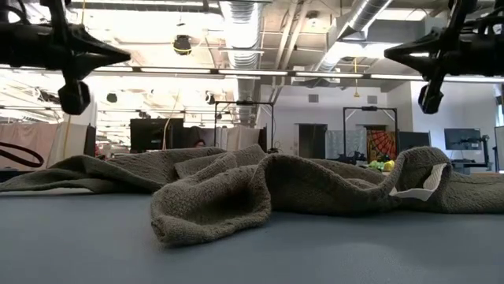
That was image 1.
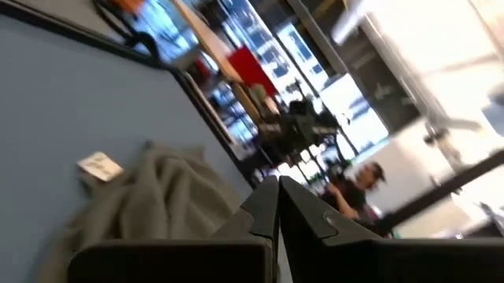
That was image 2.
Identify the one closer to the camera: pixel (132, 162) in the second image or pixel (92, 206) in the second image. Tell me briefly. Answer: Pixel (92, 206) in the second image, I think.
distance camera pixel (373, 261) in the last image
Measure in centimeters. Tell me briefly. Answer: About 3.7cm from the camera.
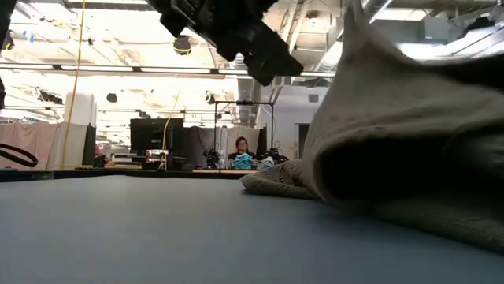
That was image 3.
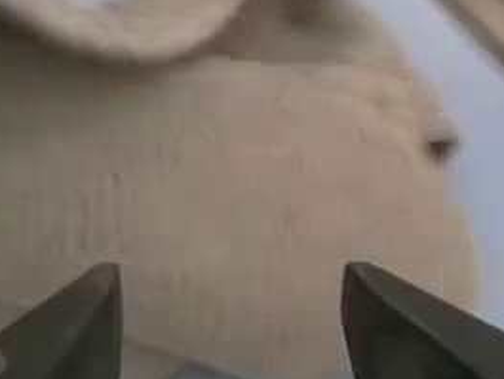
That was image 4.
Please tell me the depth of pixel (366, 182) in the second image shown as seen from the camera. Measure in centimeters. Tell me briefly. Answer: It's about 192.7cm away.
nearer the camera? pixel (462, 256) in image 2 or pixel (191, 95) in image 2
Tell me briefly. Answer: Pixel (462, 256) in image 2 is closer.
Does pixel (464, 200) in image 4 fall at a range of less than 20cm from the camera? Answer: no
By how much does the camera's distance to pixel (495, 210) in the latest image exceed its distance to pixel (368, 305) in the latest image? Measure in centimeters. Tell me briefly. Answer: Pixel (495, 210) in the latest image sits 21.6cm further back.
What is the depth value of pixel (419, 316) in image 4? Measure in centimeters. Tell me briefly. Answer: Around 8.5cm.
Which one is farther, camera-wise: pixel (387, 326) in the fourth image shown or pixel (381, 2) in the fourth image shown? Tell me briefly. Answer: The farther one is pixel (381, 2) in the fourth image shown.
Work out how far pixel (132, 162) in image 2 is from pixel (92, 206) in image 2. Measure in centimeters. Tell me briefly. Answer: Somewhere around 12.5cm.
